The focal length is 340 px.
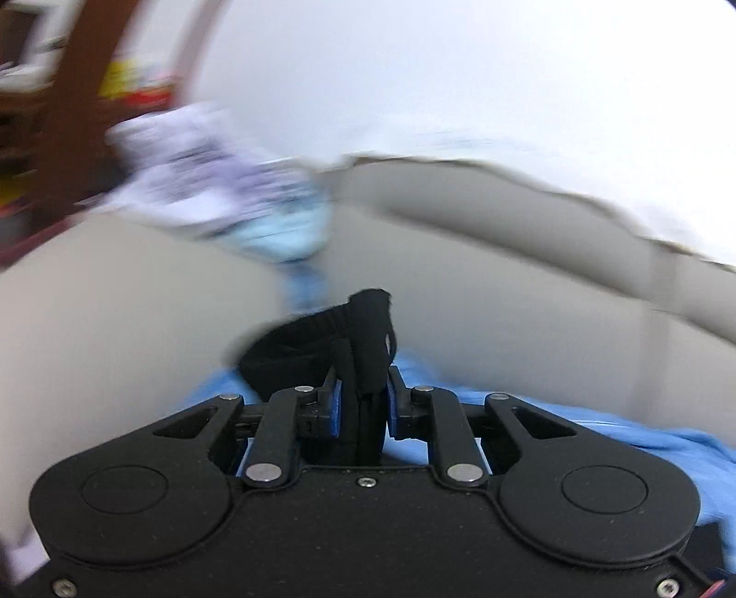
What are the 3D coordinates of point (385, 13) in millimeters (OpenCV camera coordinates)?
(47, -730, 680)

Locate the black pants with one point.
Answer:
[321, 340]

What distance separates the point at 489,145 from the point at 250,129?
0.690 metres

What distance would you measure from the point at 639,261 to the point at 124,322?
0.806 meters

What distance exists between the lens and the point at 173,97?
3.038 ft

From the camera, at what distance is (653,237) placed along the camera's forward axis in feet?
1.669

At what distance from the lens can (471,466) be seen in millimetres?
63

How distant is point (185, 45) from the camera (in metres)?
0.895

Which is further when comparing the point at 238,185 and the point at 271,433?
the point at 238,185

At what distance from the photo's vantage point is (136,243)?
0.340 m

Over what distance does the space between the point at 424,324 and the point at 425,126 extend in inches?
14.91

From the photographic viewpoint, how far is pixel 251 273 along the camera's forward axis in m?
0.484

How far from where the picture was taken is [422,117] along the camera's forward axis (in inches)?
24.81

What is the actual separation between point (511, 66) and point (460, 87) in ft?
0.436

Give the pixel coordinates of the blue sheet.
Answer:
[620,433]

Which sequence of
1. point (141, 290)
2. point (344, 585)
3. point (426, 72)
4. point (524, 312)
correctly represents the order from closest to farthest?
point (344, 585)
point (141, 290)
point (524, 312)
point (426, 72)

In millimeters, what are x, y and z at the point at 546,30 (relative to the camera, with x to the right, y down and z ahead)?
(413, -606, 539)

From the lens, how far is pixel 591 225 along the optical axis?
52.3 centimetres

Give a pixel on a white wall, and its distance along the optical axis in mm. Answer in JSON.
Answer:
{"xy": [414, 69], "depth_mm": 685}
